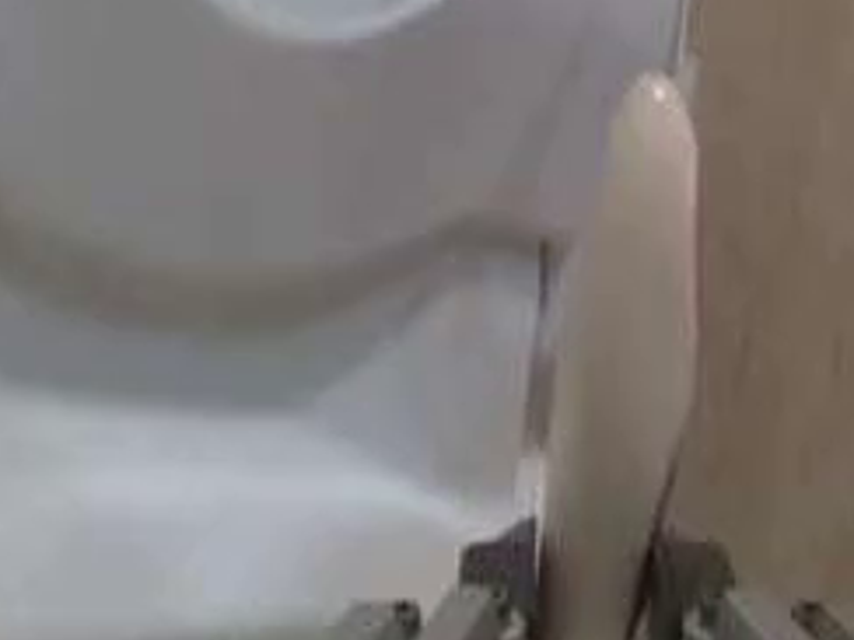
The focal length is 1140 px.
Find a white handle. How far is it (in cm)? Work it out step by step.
Position in the image: (631, 316)
Edges: (555, 381), (695, 391)
Apparent size = √((695 − 555)² + (391 − 381)²) = 140 px
Real size ≈ 2.4 cm
Depth = focal length × real size ÷ apparent size = 1140 × 2.4 ÷ 140 = 19.5 cm
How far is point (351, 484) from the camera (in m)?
0.426
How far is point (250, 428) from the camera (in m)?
0.412
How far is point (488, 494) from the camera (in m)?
0.461
